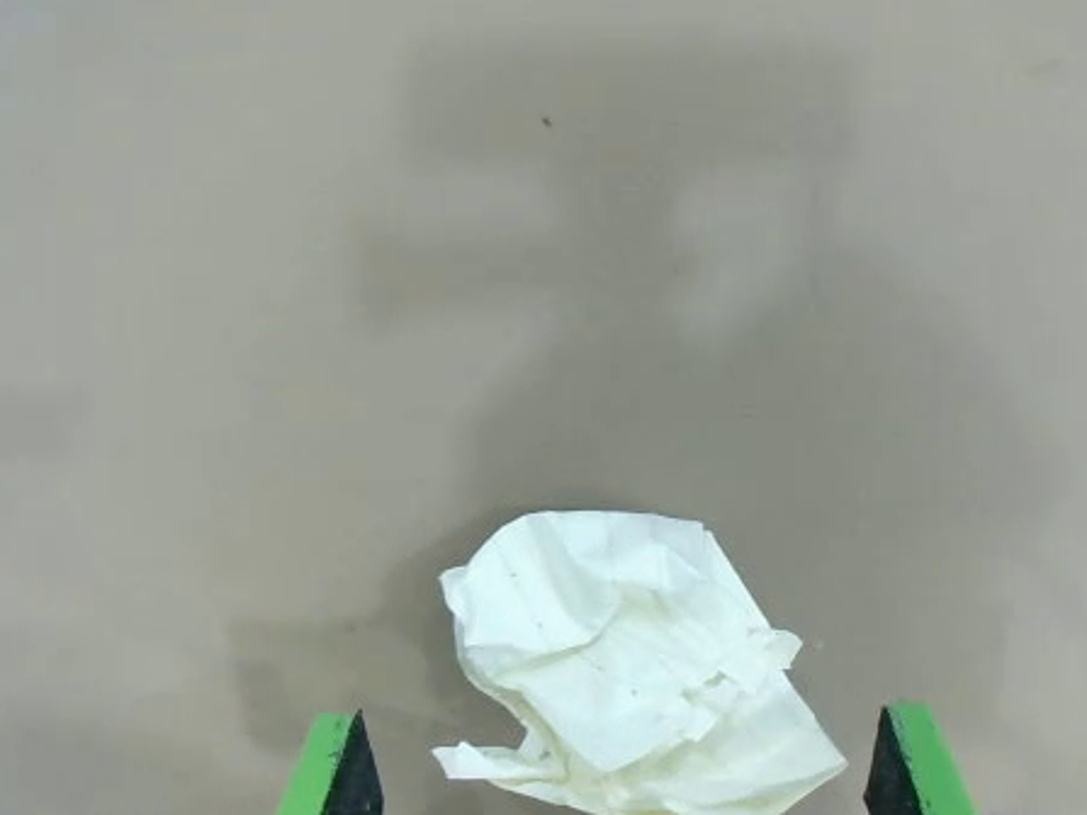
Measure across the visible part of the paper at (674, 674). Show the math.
True span ≈ 5.7 cm
Endpoints: (455, 626), (804, 703)
Apparent span = sqrt((804 - 455)^2 + (703 - 626)^2) = 357 px
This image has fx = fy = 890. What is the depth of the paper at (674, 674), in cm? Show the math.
Distance from the camera = focal length * true span / apparent span = 890 * 5.7 / 357 = 14.2 cm
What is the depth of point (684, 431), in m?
0.155
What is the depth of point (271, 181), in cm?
14.3
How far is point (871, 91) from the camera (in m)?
0.143
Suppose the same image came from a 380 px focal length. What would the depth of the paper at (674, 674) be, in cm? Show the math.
Distance from the camera = focal length * true span / apparent span = 380 * 5.7 / 357 = 6.1 cm
